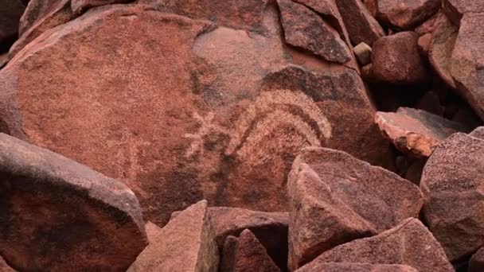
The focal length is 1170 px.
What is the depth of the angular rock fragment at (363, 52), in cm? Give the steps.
Edges: (358, 43), (369, 63)
Actual size ~ 11.9 cm
Apparent size = sqrt((369 - 358)**2 + (63 - 43)**2) = 23 px
Distance from the camera = focal length * actual size / apparent size = 1170 * 11.9 / 23 = 605.3 cm
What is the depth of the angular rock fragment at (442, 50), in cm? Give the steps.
Edges: (444, 14), (442, 79)
Actual size ~ 32.6 cm
Apparent size = sqrt((444 - 442)**2 + (79 - 14)**2) = 65 px
Distance from the camera = focal length * actual size / apparent size = 1170 * 32.6 / 65 = 586.8 cm
